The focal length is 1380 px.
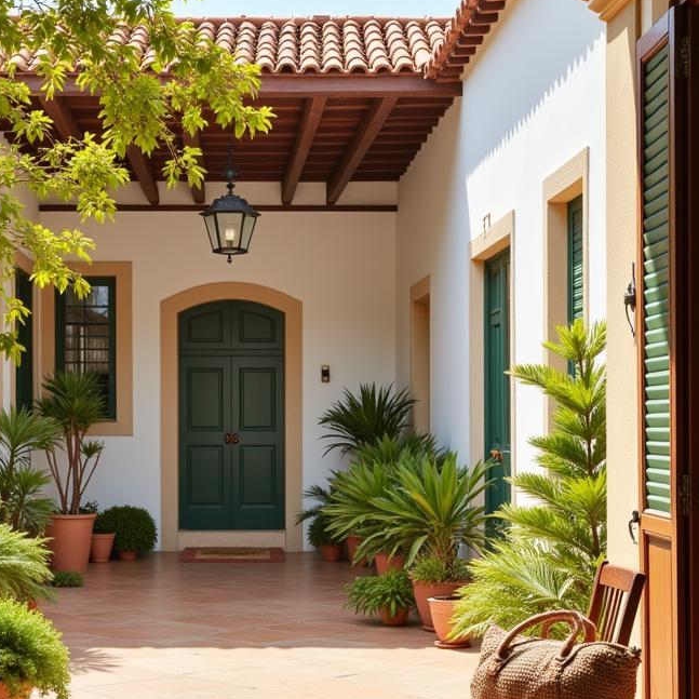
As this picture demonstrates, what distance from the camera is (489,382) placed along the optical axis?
31.6 ft

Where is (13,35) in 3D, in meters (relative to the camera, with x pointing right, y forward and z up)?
(-1.37, 5.64, 1.28)

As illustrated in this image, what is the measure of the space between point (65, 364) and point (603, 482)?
9.12 meters

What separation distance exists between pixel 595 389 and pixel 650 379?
1.43 m

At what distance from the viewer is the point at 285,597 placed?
1022 cm

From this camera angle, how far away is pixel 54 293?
1371 centimetres

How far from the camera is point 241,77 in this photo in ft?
21.0

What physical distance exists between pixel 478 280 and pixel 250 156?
12.7 feet

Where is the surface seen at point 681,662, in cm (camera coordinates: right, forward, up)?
(98, 408, -93)

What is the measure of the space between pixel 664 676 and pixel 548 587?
116cm

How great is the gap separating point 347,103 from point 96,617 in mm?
4405

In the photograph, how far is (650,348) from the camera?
4.46 m

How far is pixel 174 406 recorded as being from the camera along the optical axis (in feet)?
45.4

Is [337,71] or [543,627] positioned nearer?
[543,627]

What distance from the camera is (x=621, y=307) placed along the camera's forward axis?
4849 mm

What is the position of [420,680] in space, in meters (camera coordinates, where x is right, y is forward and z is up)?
(0.36, 6.93, -1.67)

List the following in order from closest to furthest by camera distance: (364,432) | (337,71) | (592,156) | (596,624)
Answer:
(596,624), (592,156), (337,71), (364,432)

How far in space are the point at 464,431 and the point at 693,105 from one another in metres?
6.08

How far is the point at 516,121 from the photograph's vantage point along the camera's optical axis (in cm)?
839

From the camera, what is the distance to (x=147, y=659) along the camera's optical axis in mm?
7475

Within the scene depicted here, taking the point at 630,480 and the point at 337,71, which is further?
the point at 337,71

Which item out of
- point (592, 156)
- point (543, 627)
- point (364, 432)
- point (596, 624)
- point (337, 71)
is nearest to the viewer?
point (596, 624)
